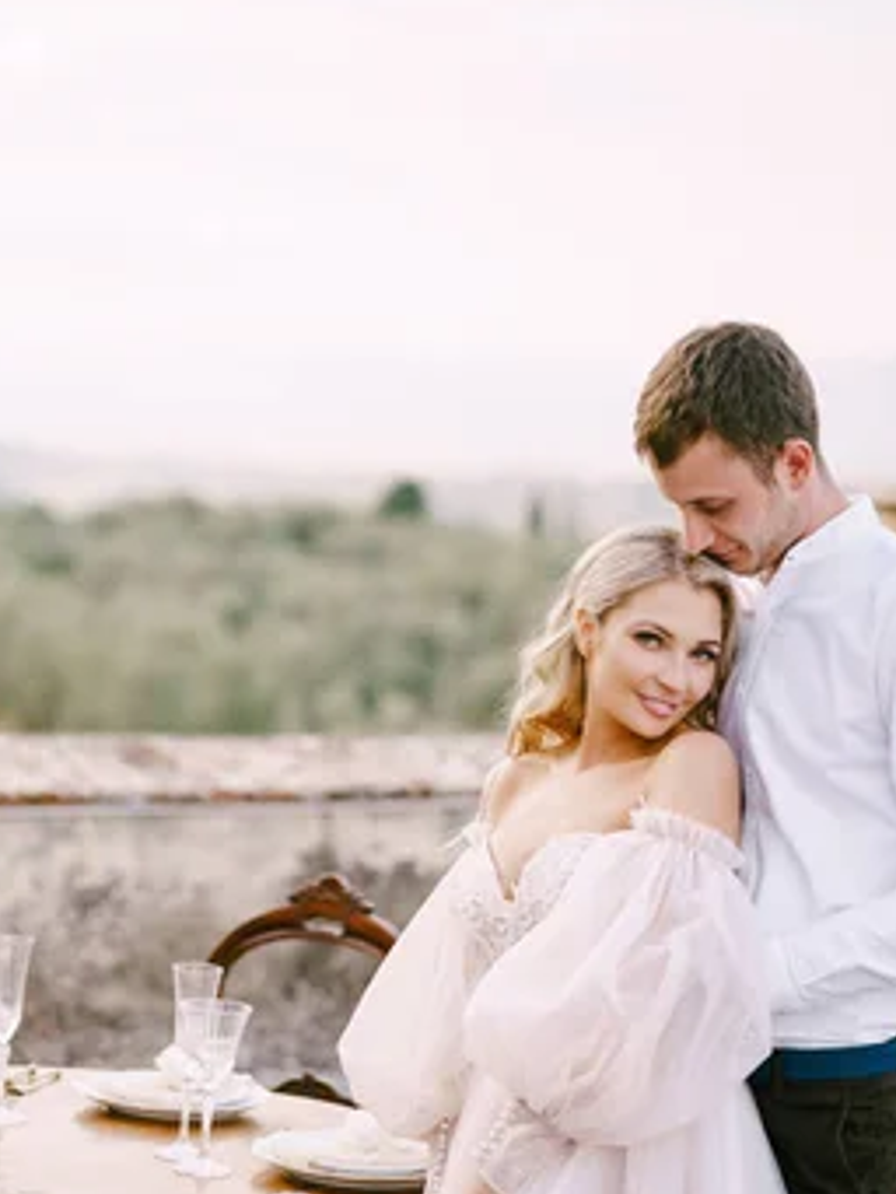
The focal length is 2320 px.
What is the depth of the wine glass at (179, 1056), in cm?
266.8
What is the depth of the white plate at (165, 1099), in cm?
310.9
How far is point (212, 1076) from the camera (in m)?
2.69
